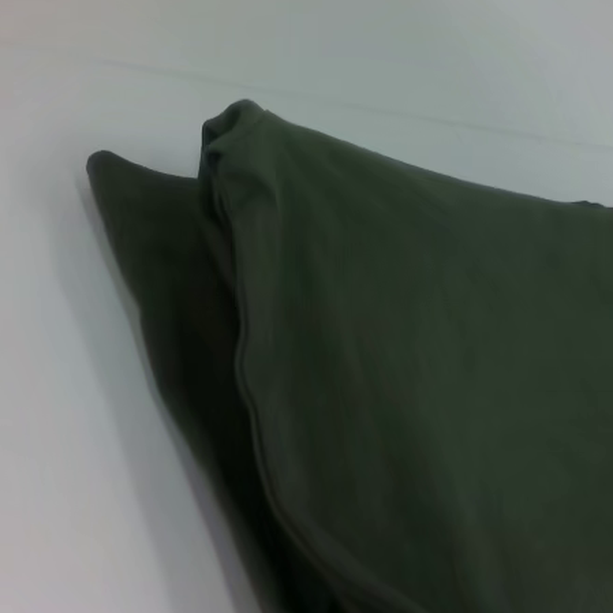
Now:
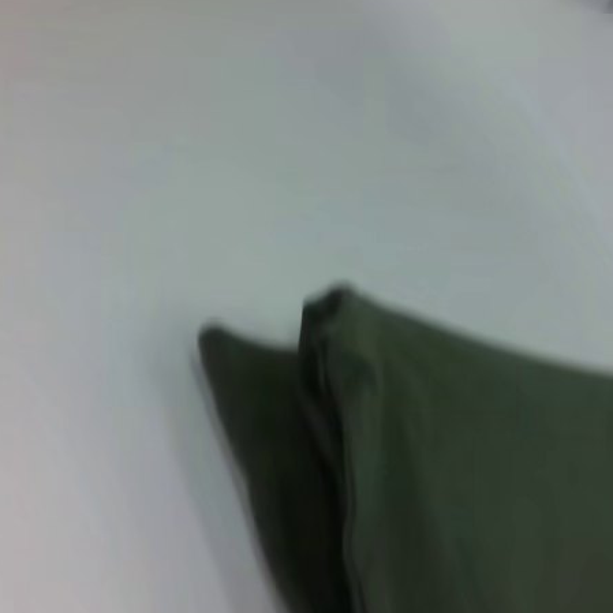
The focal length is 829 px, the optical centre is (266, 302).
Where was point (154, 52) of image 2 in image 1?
out of view
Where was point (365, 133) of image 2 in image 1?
[334, 37]
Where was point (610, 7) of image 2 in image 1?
out of view
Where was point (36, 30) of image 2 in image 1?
out of view
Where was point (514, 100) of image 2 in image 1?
out of view
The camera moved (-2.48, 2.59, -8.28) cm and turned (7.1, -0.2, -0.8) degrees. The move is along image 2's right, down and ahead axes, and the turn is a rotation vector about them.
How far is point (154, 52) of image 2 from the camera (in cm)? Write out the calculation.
In image 1: out of view, so can't triangulate
Depth ≈ 50.9 cm
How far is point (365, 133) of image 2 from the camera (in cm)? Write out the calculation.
In image 1: (334, 37)
Lens distortion: small
Corrected for the turn = (334, 37) rotated by (-7.1, 0.2, 0.8) degrees = (338, 147)
Disparity in x = 338 - 365 = -27 px
Pixels from centre = 338 - 266 = 72 px
Depth = (focal length * move right - pixels from centre * move ahead) / disparity = (829 * (-2.48) - 72 * (-8.28)) / (-27) = (-2055.92 - (-596.16)) / (-27) = -1459.76 / (-27) = 54.1 cm
